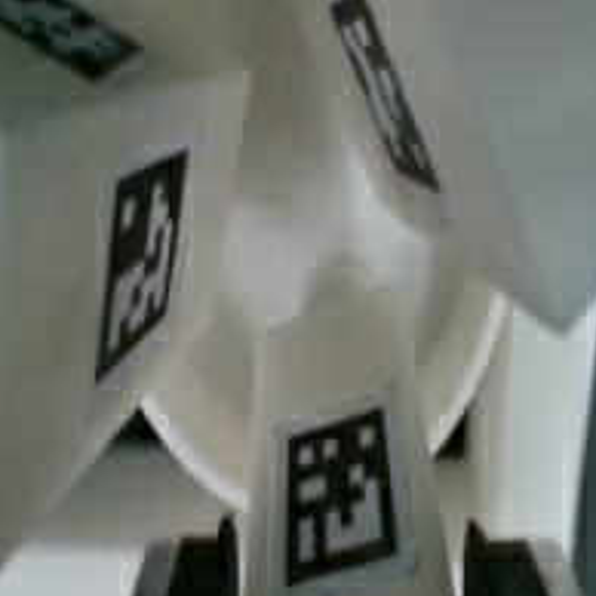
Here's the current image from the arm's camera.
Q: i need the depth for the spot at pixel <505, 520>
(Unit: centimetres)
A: 12.5 centimetres
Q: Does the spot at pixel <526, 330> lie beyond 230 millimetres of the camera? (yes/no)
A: no
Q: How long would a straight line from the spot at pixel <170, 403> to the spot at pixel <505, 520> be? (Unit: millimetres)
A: 89 millimetres
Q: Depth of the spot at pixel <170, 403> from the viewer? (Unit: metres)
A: 0.125 metres
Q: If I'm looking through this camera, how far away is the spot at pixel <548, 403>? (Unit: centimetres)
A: 11.7 centimetres
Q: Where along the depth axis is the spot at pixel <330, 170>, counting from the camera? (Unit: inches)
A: 5.1 inches
